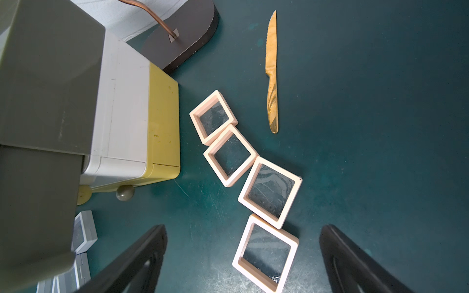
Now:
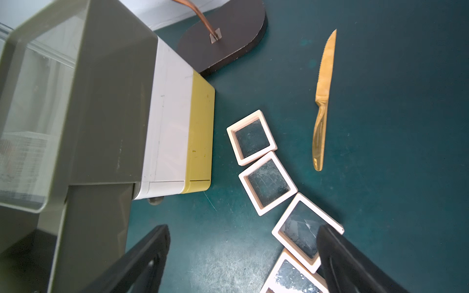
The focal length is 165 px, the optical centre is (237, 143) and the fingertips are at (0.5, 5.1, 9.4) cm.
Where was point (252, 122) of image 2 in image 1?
[213, 104]
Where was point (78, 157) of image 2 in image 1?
[10, 119]
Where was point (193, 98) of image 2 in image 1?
[152, 87]
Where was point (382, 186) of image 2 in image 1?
[332, 134]
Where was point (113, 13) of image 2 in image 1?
out of view
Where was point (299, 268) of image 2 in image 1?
[266, 227]
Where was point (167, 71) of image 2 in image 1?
[118, 59]
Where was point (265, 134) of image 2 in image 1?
[224, 110]
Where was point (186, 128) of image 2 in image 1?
[145, 113]
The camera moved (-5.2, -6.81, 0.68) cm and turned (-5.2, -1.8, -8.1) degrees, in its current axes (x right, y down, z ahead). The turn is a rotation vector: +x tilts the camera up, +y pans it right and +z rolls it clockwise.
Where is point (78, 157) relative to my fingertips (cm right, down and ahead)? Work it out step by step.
Same point in image 1: (10, 119)
Lens distortion: small
Corrected for the turn = (10, 119) rotated by (5.2, 1.8, 8.1) degrees = (25, 74)
Shift in y = 74 - 157 = -83 px
Pixels from centre = 74 - 143 = -69 px
Depth = (focal length * move down - pixels from centre * move ahead) / shift = (165 * (-6.81) - (-69) * 0.68) / (-83) = (-1123.65 - (-46.92)) / (-83) = -1076.73 / (-83) = 13.0 cm
Right of the camera = (x - centre x) * depth / focal length = (78 - 237) * 13.0 / 165 = -12.5 cm
Down from the camera = (y - centre y) * depth / focal length = (157 - 143) * 13.0 / 165 = 1.1 cm
Offset = (right, down, depth) - fingertips = (-12.5, 1.1, 13.0) - (0.5, 5.1, 9.4) = (-13.0, -4.0, 3.6) cm
Between the fingers? no
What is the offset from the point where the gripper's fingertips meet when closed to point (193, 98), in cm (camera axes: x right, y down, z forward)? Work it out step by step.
Same point in image 1: (152, 87)
Lens distortion: small
Corrected for the turn = (152, 87) rotated by (5.2, 1.8, 8.1) degrees = (165, 59)
Shift in y = 59 - 98 = -39 px
Pixels from centre = 59 - 143 = -84 px
Depth = (focal length * move down - pixels from centre * move ahead) / shift = (165 * (-6.81) - (-84) * 0.68) / (-39) = (-1123.65 - (-57.12)) / (-39) = -1066.53 / (-39) = 27.3 cm
Right of the camera ≈ -7.3 cm
Down from the camera ≈ -6.9 cm
Offset = (right, down, depth) - fingertips = (-7.3, -6.9, 27.3) - (0.5, 5.1, 9.4) = (-7.8, -12.0, 17.9) cm
Between the fingers? no
